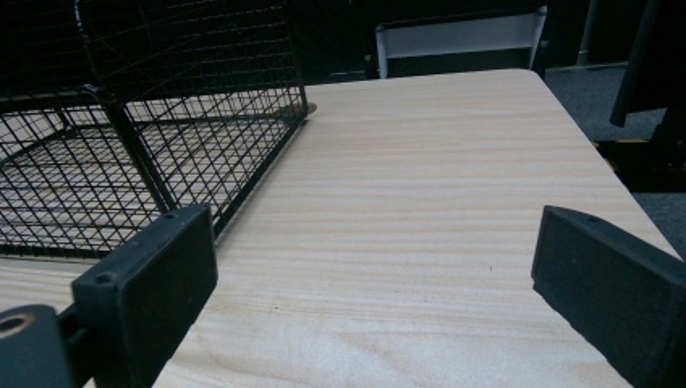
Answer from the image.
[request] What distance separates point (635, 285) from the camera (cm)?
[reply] 6.5 cm
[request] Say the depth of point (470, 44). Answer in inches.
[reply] 69.9 in
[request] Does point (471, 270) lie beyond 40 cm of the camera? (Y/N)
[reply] N
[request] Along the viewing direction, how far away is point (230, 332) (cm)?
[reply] 16.1 cm
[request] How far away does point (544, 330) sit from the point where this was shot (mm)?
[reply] 139 mm
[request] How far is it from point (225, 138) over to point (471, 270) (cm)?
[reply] 27.4 cm
